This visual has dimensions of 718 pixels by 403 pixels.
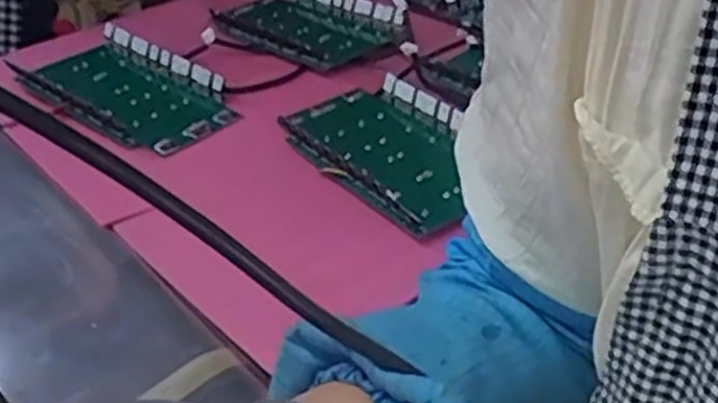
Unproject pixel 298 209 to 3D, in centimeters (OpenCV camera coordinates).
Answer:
(-6.0, 0.8, 83.7)

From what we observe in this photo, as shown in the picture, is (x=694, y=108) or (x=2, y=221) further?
(x=2, y=221)

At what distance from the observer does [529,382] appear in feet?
1.081

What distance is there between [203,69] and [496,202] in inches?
30.22

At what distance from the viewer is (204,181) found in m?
0.883

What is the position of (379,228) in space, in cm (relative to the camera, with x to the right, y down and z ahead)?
(2.1, 2.6, 79.2)

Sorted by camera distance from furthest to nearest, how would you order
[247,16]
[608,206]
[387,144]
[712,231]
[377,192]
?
1. [247,16]
2. [387,144]
3. [377,192]
4. [608,206]
5. [712,231]

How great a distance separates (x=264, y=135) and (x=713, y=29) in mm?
762

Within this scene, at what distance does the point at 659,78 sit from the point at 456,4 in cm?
96.8

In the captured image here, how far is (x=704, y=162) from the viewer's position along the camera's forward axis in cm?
21.7

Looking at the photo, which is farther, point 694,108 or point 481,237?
point 481,237

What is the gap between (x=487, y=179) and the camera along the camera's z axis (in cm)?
35.5

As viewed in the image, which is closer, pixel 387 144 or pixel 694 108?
pixel 694 108

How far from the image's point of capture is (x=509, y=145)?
1.085 ft

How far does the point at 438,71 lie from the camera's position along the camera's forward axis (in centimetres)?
99.8

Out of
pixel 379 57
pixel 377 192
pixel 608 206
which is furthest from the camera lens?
pixel 379 57

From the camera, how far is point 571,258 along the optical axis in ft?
1.039

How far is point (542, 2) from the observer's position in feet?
0.947

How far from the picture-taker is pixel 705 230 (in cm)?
21.8

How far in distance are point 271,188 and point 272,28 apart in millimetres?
376

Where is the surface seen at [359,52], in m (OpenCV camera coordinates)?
(0.001, -0.193, 1.085)

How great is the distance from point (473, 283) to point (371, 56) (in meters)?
0.740
